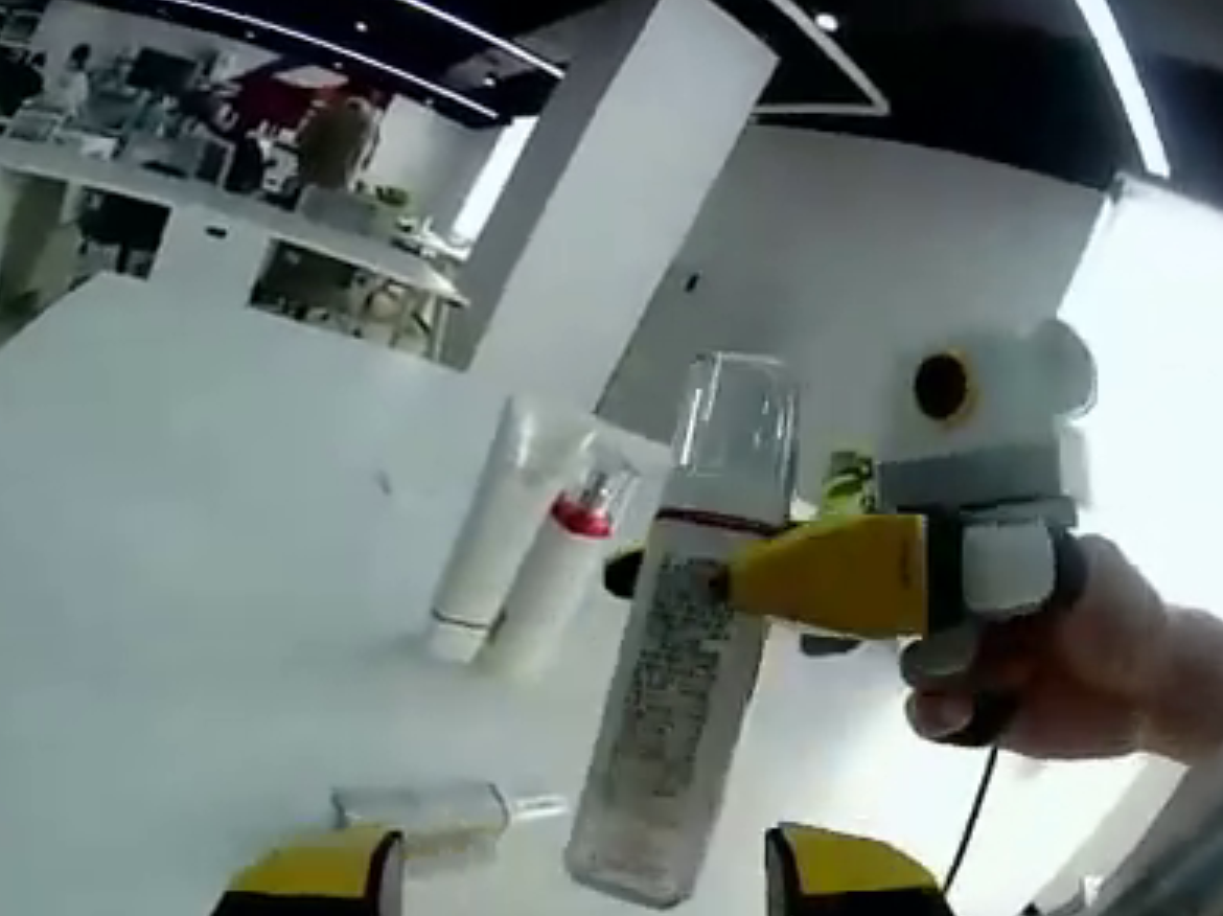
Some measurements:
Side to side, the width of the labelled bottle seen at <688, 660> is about 1.0 inches.
